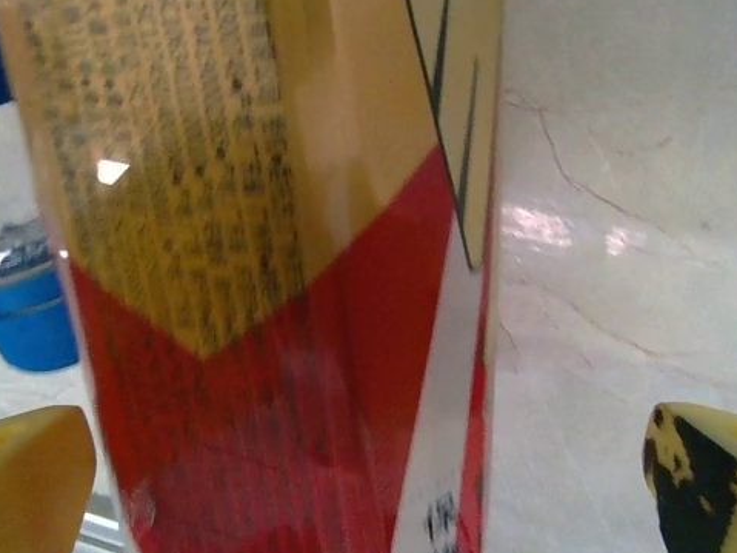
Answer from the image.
Q: How much left-right adjustment before the fingers are lined up with the blue cap at x=20, y=310 in cm?
A: left by 6.4
Q: The blue cap at x=20, y=310 relative to the end effector axis, up/down, as seen from the wrist camera in cm?
A: up by 0.6
Q: tcp to the blue cap at x=20, y=310 along the approach axis, how far
Use cm. Number only.
A: 2.4
